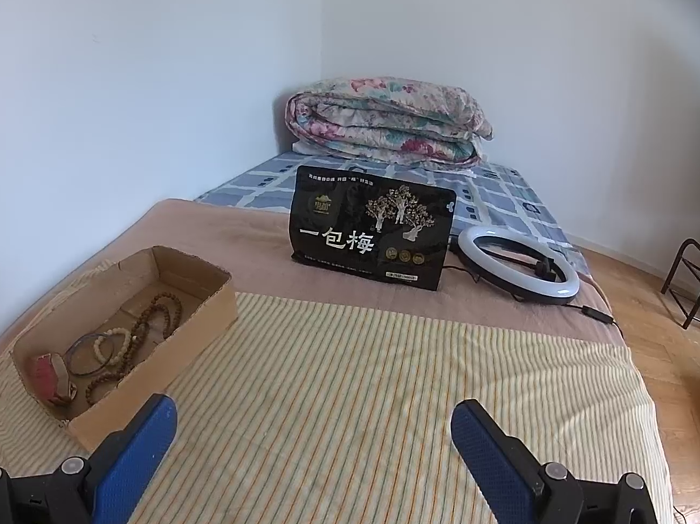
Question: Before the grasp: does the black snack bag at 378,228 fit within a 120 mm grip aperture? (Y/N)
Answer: N.

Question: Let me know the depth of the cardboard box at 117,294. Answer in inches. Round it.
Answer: 16 in, roughly.

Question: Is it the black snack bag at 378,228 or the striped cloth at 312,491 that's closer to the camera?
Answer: The striped cloth, I think.

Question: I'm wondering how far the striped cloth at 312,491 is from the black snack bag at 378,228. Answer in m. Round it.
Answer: It comes to 0.35 m.

